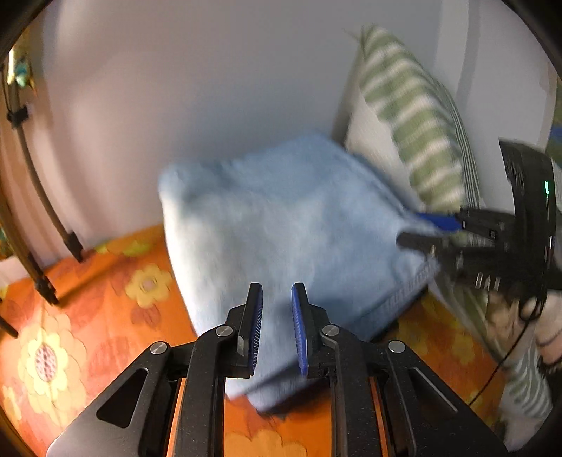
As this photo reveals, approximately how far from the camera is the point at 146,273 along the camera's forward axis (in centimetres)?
23.8

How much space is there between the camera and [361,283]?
0.503 feet

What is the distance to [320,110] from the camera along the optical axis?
324 mm

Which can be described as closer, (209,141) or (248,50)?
(248,50)

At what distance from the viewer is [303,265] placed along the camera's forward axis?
16.3cm

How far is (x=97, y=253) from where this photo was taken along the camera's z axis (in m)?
0.238

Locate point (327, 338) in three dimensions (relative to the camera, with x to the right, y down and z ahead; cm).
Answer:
(1.9, 4.0, 7.4)

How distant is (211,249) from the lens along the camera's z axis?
0.499ft

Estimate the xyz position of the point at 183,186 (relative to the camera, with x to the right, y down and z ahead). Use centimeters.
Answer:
(-8.9, -4.5, 18.5)

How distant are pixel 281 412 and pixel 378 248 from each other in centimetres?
17.4

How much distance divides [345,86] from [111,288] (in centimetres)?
48.7

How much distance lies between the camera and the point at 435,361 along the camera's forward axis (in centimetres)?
19.3

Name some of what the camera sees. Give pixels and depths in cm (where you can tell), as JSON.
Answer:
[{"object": "orange flowered bedspread", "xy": [87, 316]}, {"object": "light blue pants", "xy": [281, 224], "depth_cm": 18.6}]

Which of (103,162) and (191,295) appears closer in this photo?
(191,295)

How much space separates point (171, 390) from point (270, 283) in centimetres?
10.5

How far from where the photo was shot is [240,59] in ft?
0.661

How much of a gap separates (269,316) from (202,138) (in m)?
0.240

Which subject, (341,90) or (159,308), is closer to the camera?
(159,308)
